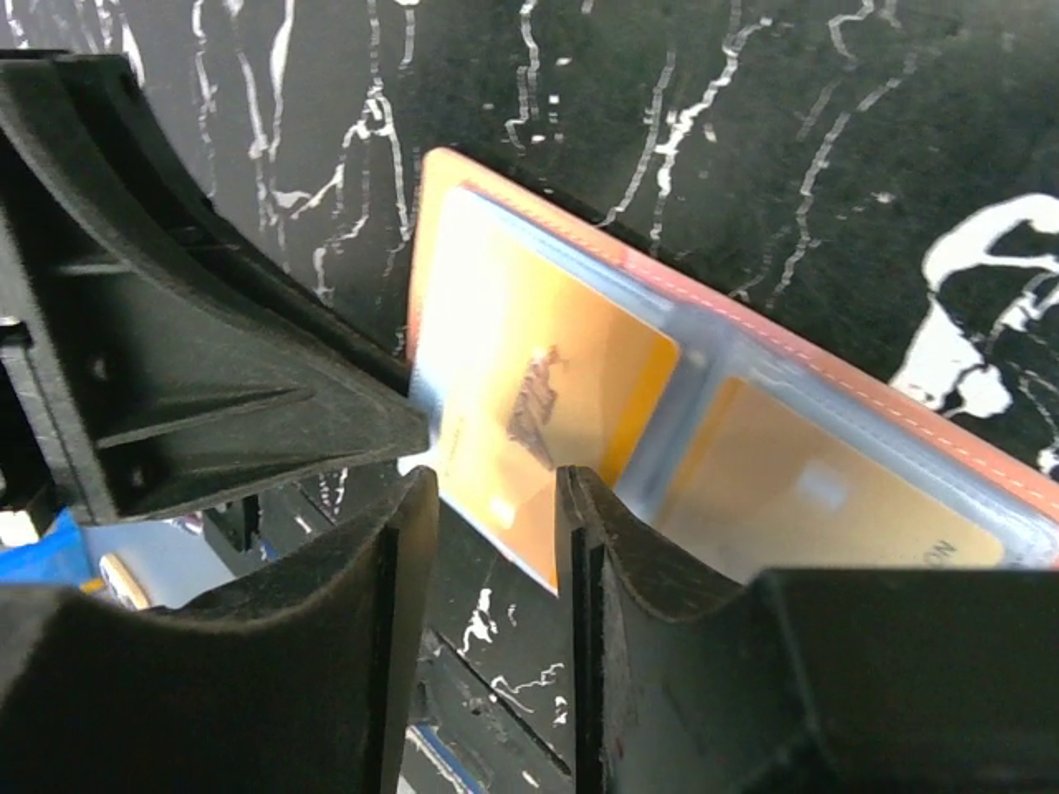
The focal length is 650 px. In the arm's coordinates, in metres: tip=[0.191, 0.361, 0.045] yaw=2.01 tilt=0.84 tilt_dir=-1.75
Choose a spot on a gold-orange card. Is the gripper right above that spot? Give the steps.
Gold-orange card: pixel (530, 399)
Going straight down, the gripper lands at: (545, 448)
Gap right in the image ≈ -0.005 m
Gap up in the image ≈ 0.012 m
Image right, in the arm's axes = (cos(yaw), sin(yaw)) = (cos(2.01), sin(2.01)) = (-0.425, 0.905)
Image up, in the arm's axes = (-sin(yaw), cos(yaw)) = (-0.905, -0.425)
Move = gap right × image right + gap up × image up = -0.005 × (-0.425, 0.905) + 0.012 × (-0.905, -0.425) = (-0.009, -0.010) m
New position = tip + move = (0.191, 0.361) + (-0.009, -0.010) = (0.182, 0.351) m
Distance to move = √((-0.009)² + (-0.010)²) = 0.013 m
Lined up (within 0.02 m)? 0.013 < 0.02, so yes
